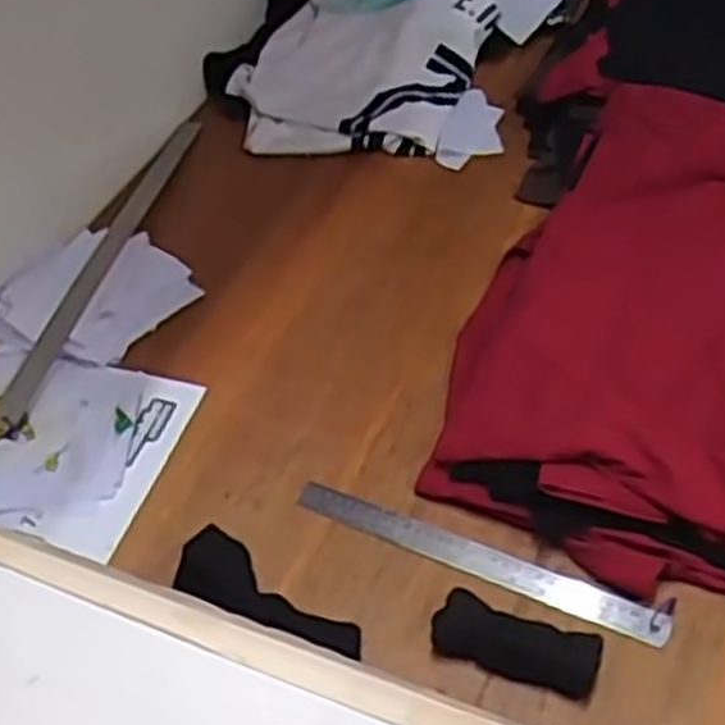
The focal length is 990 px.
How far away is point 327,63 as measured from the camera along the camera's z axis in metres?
1.279

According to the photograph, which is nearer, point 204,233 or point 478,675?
point 478,675

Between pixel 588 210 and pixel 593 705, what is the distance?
0.524 metres

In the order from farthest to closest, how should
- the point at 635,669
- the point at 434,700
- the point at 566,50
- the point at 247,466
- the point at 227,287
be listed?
the point at 566,50 > the point at 227,287 > the point at 247,466 > the point at 635,669 > the point at 434,700

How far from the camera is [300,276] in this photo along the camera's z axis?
106.0 cm

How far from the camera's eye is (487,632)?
75.8 cm

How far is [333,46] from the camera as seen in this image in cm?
128.8

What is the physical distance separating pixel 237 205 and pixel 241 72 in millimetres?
214

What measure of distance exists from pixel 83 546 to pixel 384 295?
1.282 ft

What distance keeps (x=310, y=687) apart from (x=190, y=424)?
402 millimetres

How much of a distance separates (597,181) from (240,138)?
0.446m

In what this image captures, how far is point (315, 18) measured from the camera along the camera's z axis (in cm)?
129.7

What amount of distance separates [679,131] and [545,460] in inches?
17.49

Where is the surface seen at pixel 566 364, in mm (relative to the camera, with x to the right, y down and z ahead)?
(193, 2, 930)

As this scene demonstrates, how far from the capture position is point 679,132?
1047 mm

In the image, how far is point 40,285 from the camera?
1041 millimetres

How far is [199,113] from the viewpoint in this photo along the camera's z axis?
1.287 meters

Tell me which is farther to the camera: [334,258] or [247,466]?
[334,258]

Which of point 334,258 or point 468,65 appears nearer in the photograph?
point 334,258

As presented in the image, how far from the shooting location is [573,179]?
1.108m

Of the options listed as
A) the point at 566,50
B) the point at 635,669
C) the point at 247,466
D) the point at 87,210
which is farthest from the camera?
the point at 87,210

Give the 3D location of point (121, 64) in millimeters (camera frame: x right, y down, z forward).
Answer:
(-302, -373, 1261)

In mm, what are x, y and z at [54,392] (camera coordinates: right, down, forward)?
(-289, 28, 951)
